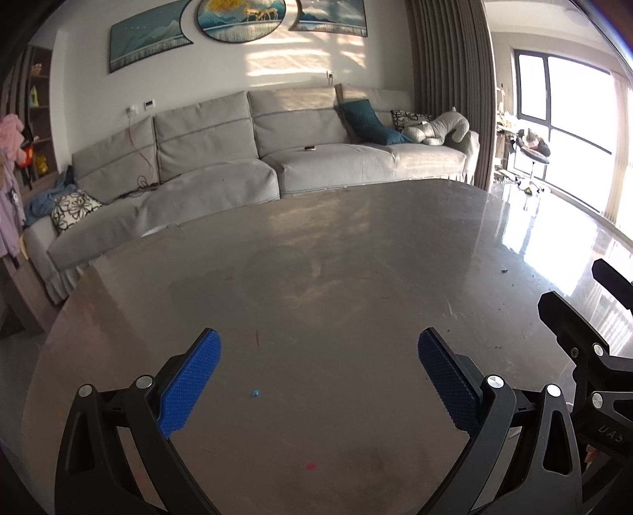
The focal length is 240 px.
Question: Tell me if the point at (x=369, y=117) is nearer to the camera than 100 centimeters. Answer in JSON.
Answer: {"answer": false}

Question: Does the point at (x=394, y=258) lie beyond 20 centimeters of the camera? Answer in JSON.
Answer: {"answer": true}

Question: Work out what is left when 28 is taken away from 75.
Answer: Taking 28 away from 75 leaves 47.

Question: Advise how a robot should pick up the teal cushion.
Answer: Grip it gently by an edge or corner, since it is soft and will squash.

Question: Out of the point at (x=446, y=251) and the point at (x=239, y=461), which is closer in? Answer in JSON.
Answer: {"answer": "point at (x=239, y=461)"}

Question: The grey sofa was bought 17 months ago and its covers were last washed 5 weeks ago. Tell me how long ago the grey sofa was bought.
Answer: The grey sofa was bought 17 months ago.

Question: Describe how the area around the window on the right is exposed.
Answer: It is overexposed, with the glass washed out to bright white.

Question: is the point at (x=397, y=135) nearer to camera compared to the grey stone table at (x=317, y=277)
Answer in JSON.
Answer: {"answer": false}

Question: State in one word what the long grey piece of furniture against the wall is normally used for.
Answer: Sitting

